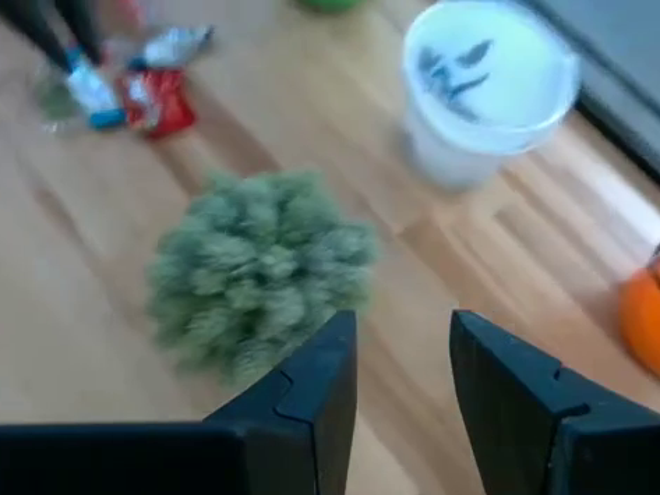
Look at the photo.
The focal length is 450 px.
width across the red packet at pixel column 158, row 109	5.6 cm
distance from camera to the white cup at pixel column 521, row 102	44.0 cm
greater camera distance (the plant at pixel column 257, row 269, the red packet at pixel column 158, row 109)	the red packet
distance the red packet at pixel column 158, row 109 to the plant at pixel column 257, row 269	26.1 cm
